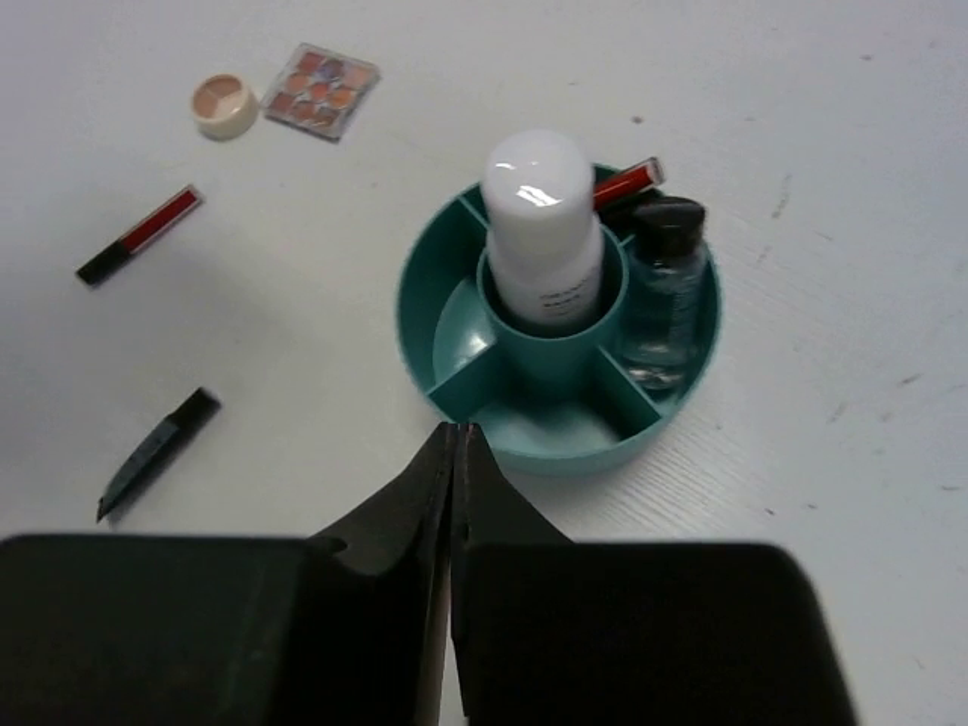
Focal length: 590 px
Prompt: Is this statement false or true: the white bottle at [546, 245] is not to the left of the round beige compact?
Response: true

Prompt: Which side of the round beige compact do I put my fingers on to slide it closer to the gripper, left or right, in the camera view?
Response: left

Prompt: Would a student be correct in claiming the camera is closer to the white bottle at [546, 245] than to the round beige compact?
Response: yes

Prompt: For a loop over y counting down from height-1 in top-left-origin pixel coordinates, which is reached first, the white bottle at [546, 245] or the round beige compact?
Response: the white bottle

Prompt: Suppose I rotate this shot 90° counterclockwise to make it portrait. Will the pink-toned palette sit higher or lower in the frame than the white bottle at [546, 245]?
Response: lower

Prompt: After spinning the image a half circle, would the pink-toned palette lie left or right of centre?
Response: right

